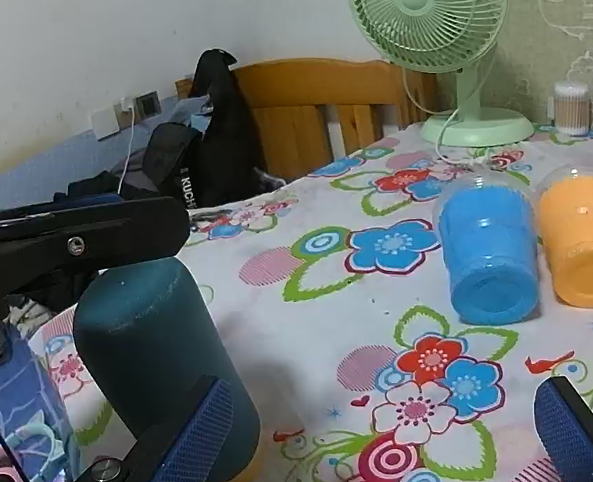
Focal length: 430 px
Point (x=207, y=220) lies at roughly seventy-one centimetres from the camera.
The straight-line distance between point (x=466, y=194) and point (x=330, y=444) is eighteen centimetres.
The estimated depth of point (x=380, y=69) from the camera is seventy-five centimetres.
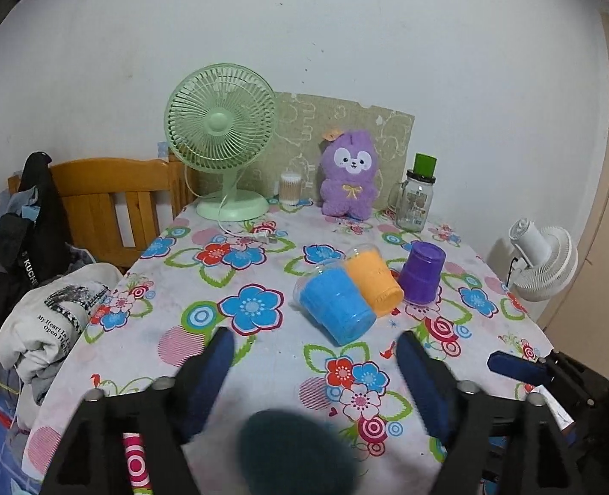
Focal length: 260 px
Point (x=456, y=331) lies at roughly thirty-one centimetres from the camera.
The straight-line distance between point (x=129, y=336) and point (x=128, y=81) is seventy centimetres.
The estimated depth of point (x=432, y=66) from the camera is fifty-three centimetres.
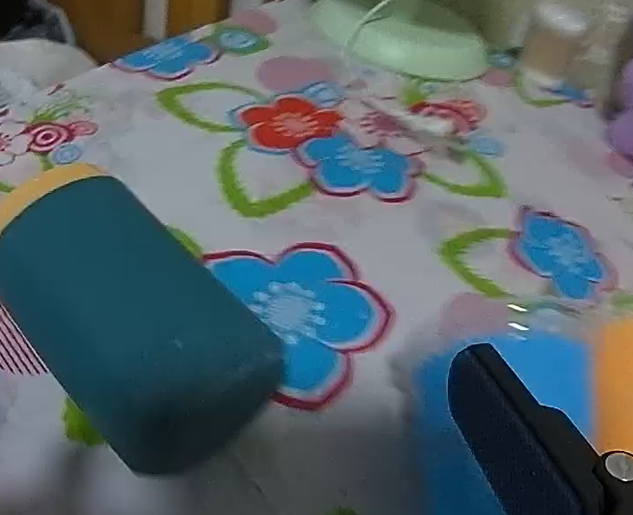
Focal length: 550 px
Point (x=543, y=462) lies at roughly eight centimetres from the camera.
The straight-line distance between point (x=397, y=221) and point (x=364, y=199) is two centimetres.
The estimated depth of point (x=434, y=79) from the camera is forty-four centimetres.
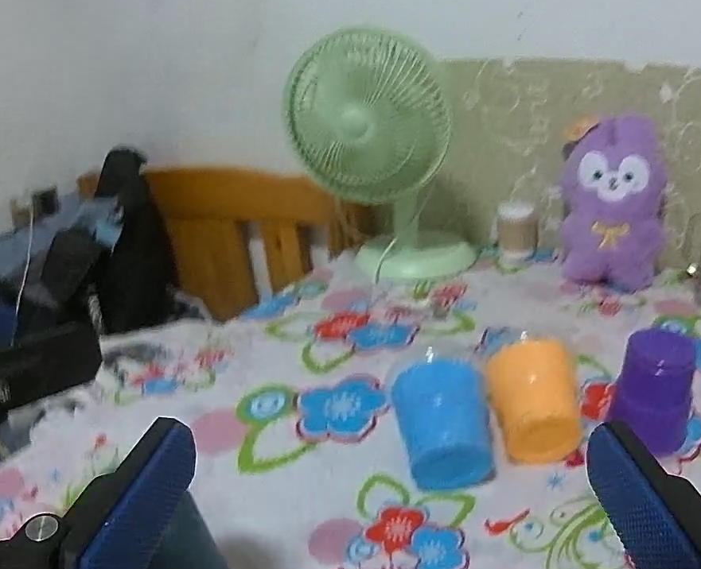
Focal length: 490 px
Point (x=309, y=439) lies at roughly thirty-seven centimetres from the camera.
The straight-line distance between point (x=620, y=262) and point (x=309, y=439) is forty-two centimetres.
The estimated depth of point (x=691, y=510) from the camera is seven centimetres.
